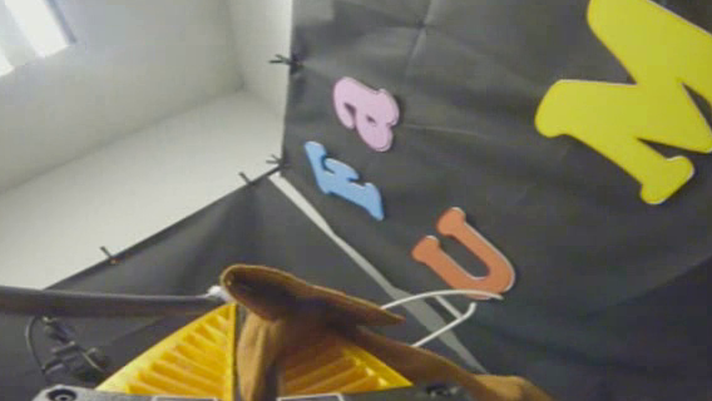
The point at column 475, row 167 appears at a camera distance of 0.806 m.
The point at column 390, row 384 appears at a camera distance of 0.095 m.
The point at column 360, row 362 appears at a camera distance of 0.106 m.
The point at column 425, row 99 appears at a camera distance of 0.787 m.
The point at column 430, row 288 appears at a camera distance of 1.223 m.
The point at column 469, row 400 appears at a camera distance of 0.079 m.
